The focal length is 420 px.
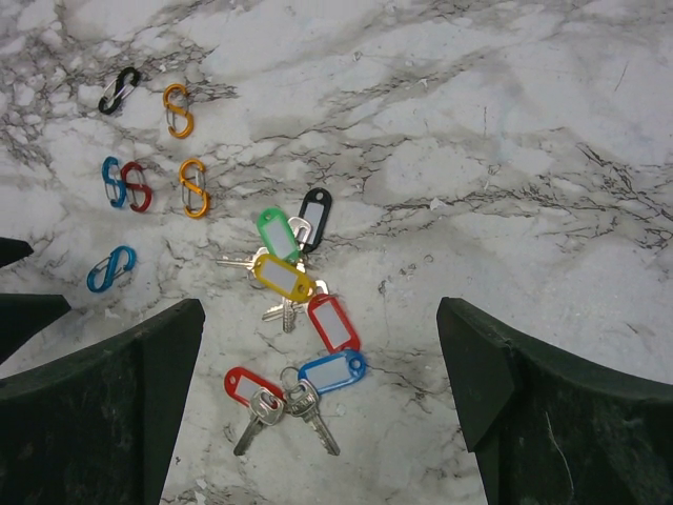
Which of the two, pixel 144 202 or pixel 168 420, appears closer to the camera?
pixel 168 420

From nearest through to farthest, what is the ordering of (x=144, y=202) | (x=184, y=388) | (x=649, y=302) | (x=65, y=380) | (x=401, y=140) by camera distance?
(x=65, y=380)
(x=184, y=388)
(x=649, y=302)
(x=401, y=140)
(x=144, y=202)

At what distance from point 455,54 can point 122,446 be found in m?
0.30

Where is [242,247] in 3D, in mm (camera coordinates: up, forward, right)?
(5, 314, -73)

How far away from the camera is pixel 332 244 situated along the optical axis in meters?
0.29

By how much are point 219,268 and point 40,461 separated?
10.01 inches

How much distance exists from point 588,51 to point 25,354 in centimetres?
49.9

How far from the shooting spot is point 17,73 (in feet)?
1.43

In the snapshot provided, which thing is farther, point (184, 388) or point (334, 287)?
point (334, 287)

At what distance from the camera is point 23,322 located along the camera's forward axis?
0.27 meters

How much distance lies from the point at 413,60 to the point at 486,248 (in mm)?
148

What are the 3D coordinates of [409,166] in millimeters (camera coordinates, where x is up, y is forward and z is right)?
(60, 285, 49)

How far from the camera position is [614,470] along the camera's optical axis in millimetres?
60

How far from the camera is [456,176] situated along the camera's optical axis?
274 mm

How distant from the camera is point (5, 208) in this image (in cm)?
40.3

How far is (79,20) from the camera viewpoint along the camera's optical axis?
1.377ft

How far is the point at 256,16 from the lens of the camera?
1.150 ft

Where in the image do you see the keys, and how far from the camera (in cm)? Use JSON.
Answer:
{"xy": [287, 317], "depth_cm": 29.2}
